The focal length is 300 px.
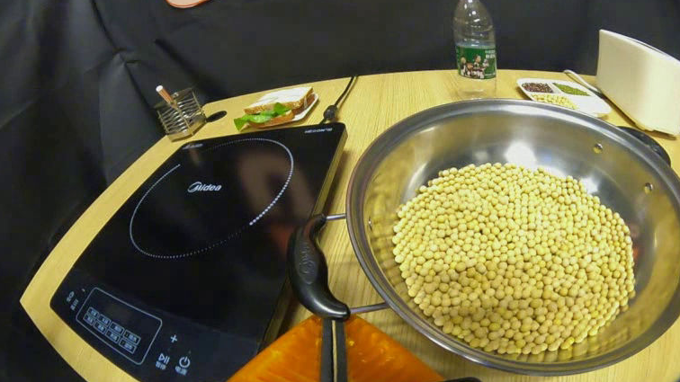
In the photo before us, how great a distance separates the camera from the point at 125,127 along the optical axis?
0.762 meters

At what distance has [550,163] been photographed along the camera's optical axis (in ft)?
0.768

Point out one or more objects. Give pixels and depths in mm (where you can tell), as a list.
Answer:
- white toaster (642, 80)
- small seasoning tray (557, 95): 366 mm
- glass holder (178, 112)
- black induction cooktop (202, 217): 240 mm
- steel pot (410, 155): 247 mm
- water bottle (474, 35)

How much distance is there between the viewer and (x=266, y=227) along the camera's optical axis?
0.709 feet

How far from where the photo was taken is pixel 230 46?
687 mm

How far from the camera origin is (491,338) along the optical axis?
0.134 meters

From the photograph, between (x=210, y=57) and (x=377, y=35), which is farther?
(x=210, y=57)

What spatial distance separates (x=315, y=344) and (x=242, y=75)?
841 millimetres

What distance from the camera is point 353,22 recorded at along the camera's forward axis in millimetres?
593

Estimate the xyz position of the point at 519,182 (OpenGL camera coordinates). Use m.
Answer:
(0.169, 0.008, -0.233)

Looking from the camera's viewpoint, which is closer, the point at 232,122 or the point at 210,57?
the point at 232,122

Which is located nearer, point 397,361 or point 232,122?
point 397,361

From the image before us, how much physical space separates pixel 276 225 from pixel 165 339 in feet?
0.426

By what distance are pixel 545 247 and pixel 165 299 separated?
285mm

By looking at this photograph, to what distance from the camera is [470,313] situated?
15.3 cm

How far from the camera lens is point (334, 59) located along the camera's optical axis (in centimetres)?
67.5

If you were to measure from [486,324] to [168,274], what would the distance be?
22.9 centimetres

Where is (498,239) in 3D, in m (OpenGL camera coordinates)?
(0.122, -0.042, -0.194)
